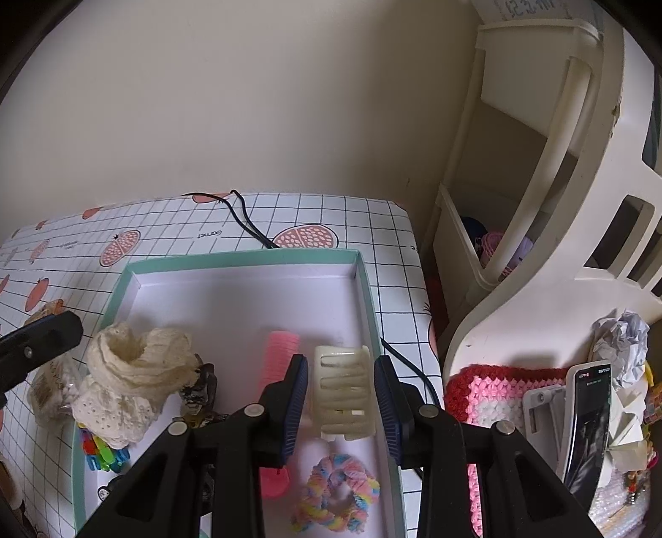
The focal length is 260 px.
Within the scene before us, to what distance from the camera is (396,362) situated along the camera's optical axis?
183 mm

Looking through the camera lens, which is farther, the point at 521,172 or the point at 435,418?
the point at 521,172

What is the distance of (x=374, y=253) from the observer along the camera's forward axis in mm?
266

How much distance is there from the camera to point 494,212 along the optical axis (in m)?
0.379

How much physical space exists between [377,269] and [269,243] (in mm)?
112

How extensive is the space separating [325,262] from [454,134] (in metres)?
0.288

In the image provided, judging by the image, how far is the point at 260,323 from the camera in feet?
0.642

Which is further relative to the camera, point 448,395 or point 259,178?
point 259,178

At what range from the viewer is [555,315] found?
0.446 feet

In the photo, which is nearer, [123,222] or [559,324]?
[559,324]

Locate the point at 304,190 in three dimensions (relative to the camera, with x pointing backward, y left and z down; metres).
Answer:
(-0.412, 0.044, -0.129)

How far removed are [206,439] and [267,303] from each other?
0.494 ft

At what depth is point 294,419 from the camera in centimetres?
7.7

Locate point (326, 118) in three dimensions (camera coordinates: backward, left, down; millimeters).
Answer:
(-326, 8, -216)

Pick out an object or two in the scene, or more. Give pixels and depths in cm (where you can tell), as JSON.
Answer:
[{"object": "black cable", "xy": [249, 226]}, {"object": "pastel scrunchie", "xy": [336, 494], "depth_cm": 11.0}]

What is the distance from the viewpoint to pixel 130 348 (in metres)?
0.117

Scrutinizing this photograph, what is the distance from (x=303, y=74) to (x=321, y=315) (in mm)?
312

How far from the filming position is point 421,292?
9.13 inches
